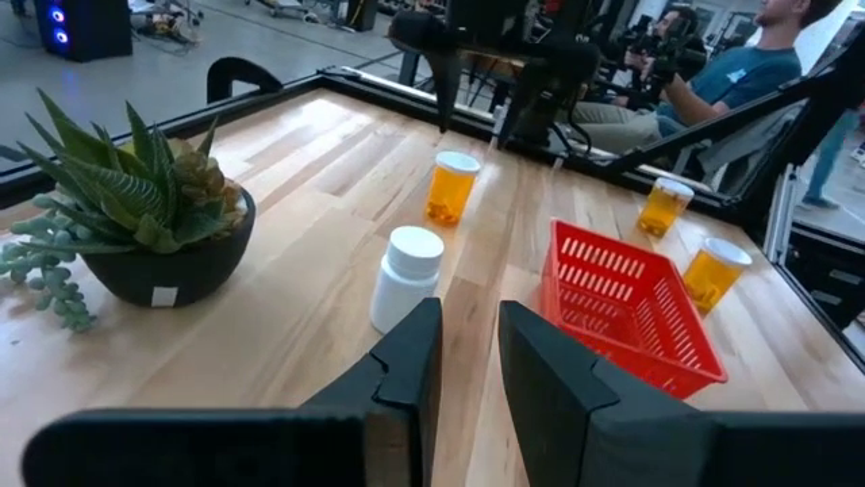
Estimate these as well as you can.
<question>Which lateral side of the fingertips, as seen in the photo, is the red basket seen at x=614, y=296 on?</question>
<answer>right</answer>
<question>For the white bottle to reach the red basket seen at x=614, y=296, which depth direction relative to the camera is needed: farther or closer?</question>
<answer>farther</answer>
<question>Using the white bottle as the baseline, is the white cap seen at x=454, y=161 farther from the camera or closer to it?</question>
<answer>farther</answer>
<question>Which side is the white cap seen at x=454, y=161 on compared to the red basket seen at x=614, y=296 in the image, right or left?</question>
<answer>left</answer>
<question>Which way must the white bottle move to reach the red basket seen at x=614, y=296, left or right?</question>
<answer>right</answer>
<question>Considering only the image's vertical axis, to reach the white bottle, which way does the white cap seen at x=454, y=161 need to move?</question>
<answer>down</answer>
